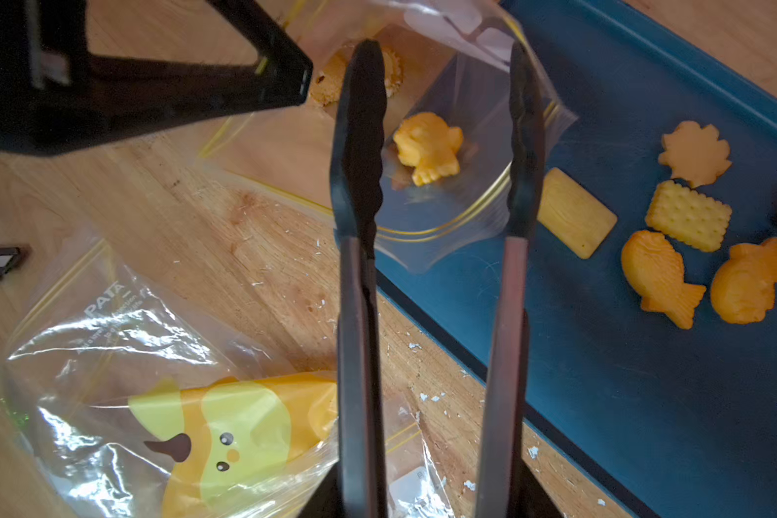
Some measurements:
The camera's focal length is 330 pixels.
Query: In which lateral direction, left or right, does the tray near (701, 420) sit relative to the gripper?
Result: Right.
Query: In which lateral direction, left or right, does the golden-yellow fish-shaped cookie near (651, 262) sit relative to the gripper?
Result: Right.
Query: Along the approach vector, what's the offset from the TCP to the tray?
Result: 9.4 cm.
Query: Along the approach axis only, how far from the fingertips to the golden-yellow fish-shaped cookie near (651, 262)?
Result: 13.5 cm.
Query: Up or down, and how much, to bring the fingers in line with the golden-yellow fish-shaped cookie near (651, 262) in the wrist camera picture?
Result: Up 0.8 cm.
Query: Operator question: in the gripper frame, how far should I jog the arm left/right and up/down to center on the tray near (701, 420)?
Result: Right 17.3 cm, down 7.8 cm.
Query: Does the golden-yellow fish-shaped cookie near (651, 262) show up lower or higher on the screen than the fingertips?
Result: Higher.
